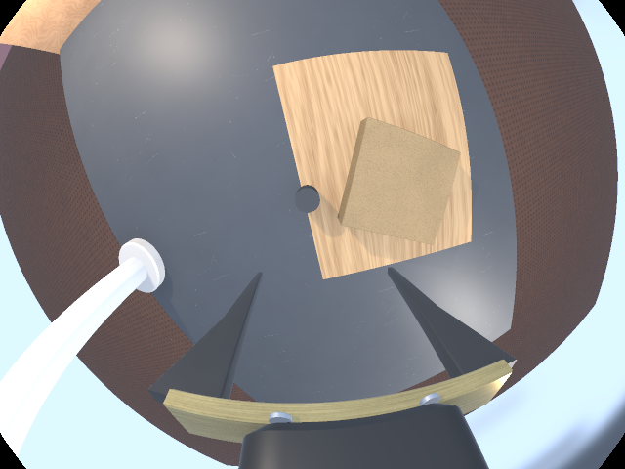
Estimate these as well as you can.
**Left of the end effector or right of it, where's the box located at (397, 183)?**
right

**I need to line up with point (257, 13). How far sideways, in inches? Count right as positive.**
-2.9

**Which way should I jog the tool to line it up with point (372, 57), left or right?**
right

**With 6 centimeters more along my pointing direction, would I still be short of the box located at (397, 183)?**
Yes

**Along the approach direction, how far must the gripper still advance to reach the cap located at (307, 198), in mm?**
145

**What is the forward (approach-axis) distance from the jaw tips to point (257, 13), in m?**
0.172

